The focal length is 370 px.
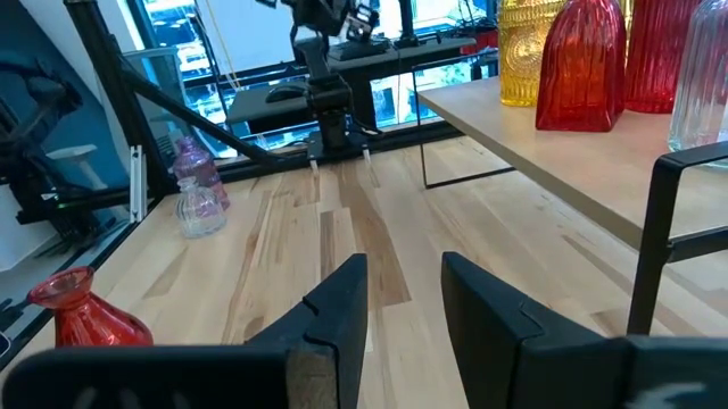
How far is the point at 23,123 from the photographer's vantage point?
0.720 m

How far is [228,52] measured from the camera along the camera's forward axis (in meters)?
3.018

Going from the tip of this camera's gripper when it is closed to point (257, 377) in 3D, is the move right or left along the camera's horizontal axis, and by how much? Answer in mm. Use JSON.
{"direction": "left", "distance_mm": 22}

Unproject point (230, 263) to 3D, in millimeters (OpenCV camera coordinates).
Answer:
(-180, 73, 469)

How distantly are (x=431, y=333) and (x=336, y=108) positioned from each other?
511 mm

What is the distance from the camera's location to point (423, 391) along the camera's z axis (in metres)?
0.266

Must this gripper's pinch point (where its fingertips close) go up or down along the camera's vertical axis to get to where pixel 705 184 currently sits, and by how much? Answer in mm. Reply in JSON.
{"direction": "up", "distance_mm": 29}

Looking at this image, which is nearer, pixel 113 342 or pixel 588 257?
pixel 113 342

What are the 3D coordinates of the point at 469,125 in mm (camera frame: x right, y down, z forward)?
(88, -72, 332)

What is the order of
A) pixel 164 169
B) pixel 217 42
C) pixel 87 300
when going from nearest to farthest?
pixel 87 300, pixel 164 169, pixel 217 42

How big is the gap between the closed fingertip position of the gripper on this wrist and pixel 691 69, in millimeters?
195

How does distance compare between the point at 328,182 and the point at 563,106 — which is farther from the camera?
the point at 328,182

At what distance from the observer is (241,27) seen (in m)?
2.937

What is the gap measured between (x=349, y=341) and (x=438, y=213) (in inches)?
17.16

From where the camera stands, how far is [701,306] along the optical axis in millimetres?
291

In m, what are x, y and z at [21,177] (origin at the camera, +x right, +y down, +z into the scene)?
(-0.674, -0.053, 0.701)

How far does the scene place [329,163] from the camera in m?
0.750

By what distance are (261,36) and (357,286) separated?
3.328m

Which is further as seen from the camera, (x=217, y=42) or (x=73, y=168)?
(x=217, y=42)

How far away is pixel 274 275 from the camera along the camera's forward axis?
42.7 centimetres

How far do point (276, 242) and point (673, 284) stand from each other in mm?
428

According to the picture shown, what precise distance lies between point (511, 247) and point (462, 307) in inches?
13.50

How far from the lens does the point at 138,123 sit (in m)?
0.673

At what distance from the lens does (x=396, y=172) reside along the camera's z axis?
0.651m

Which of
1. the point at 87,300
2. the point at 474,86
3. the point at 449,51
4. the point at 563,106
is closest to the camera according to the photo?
the point at 563,106

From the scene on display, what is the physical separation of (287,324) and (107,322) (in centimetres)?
32.2

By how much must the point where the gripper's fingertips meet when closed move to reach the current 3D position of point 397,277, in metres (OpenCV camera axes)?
(0.017, 0.057, 0.279)
